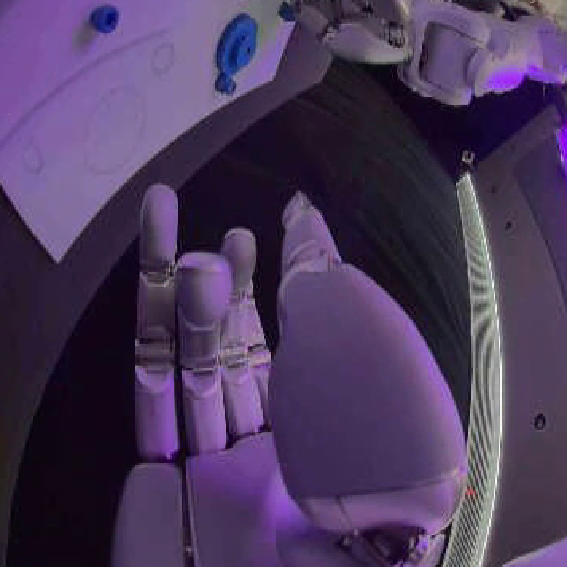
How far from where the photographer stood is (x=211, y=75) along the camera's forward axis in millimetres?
195

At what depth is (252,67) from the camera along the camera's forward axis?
252 mm

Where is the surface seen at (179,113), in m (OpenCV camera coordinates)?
(-0.113, -0.148, 0.193)

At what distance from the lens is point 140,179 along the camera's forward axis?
0.20 m

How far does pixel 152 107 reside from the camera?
0.15 metres

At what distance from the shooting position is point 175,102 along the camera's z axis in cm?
17.8

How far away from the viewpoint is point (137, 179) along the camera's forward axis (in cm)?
19.7

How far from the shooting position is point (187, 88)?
17.8 cm

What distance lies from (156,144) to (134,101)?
0.06 meters

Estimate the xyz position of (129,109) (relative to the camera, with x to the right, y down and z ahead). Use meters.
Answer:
(-0.127, -0.117, 0.131)

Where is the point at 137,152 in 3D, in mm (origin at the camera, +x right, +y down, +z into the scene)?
(-142, -104, 169)

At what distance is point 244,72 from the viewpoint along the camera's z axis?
246 mm

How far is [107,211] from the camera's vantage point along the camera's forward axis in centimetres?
17.3
